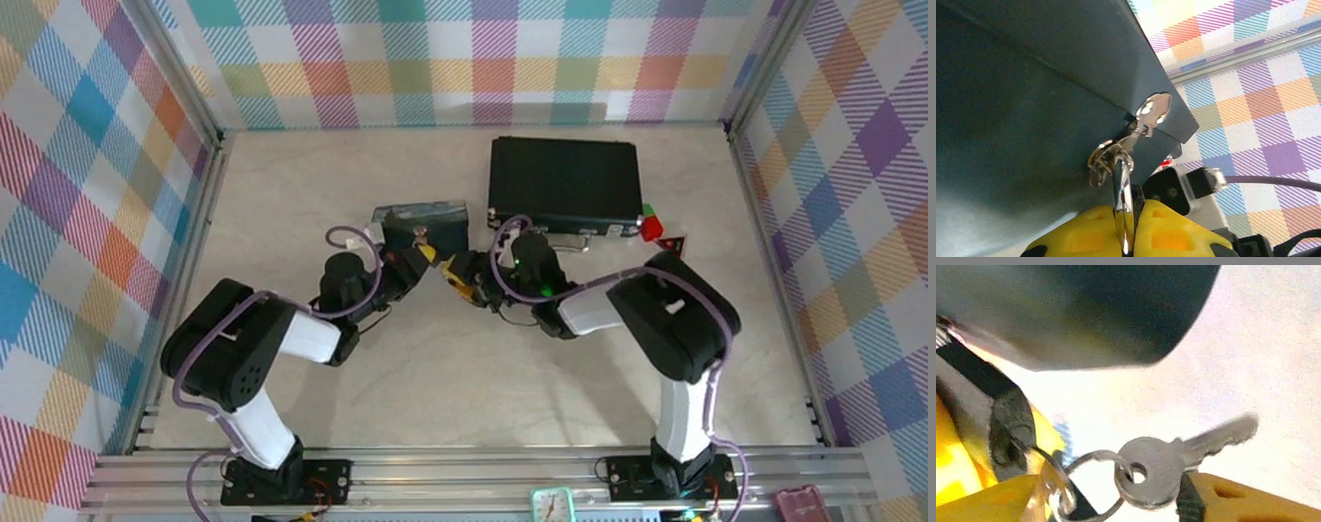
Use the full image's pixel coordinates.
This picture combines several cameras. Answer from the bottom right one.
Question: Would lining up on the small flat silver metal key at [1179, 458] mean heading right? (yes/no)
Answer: yes

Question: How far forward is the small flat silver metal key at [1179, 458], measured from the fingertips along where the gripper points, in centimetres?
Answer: 0.8 cm

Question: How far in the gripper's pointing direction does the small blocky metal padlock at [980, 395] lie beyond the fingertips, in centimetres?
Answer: 1.5 cm

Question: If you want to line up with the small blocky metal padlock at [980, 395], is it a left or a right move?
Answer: left

